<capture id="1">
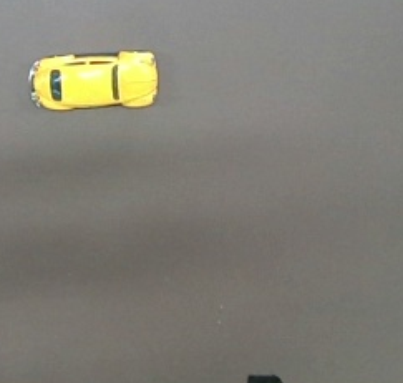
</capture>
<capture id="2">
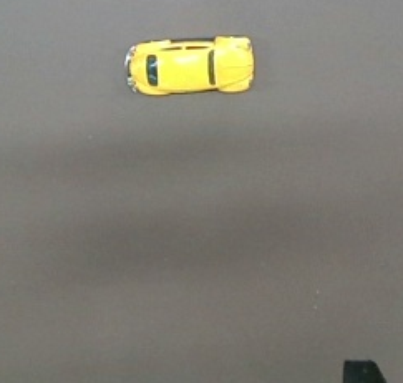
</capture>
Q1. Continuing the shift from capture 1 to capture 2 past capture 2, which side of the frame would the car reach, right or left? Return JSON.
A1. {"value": "right"}

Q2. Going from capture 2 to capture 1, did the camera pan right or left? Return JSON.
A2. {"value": "right"}

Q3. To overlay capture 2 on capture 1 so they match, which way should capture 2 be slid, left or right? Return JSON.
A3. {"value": "left"}

